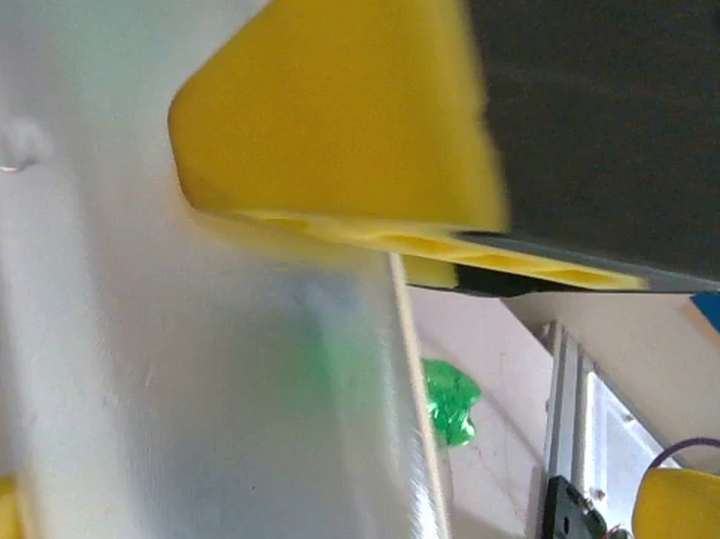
Query: What's the 3D distance point 120,304 to point 120,155? Report lengths in metres.
Result: 0.022
Query: Let me know whether point 213,416 is farther from the camera than 0.064 metres. Write 1 for yes and 0 for no.
Result: 1
Query: Is the distance from the camera to point 468,518 greater than the distance to point 136,459? Write 1 for yes and 0 for no.
Result: 1
Query: Camera-to-point 310,106 range? Report lengths in metres.
Result: 0.067
Query: Where along the depth axis is point 120,155, counting from the camera? Report lengths in metres.
Result: 0.083
